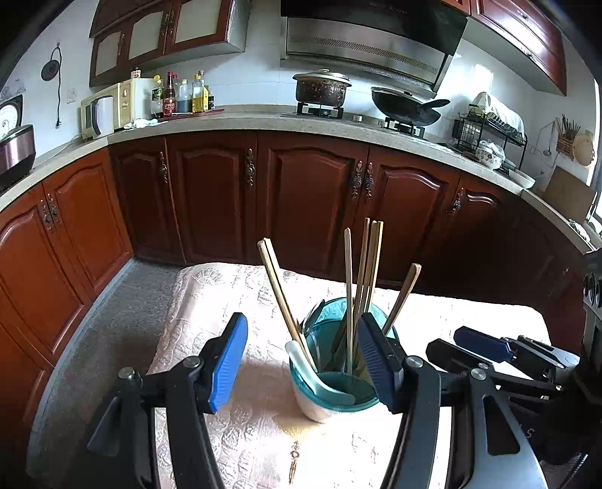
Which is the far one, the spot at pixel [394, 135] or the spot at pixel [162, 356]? spot at pixel [394, 135]
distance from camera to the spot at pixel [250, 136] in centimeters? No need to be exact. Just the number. 73
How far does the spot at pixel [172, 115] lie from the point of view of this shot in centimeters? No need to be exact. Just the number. 88
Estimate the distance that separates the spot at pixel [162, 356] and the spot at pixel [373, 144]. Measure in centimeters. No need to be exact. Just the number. 83
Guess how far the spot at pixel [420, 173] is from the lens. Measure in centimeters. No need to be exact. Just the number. 74
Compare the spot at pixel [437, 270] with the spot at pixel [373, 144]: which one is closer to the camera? spot at pixel [373, 144]
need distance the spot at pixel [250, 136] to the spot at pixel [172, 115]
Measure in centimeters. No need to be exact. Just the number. 59
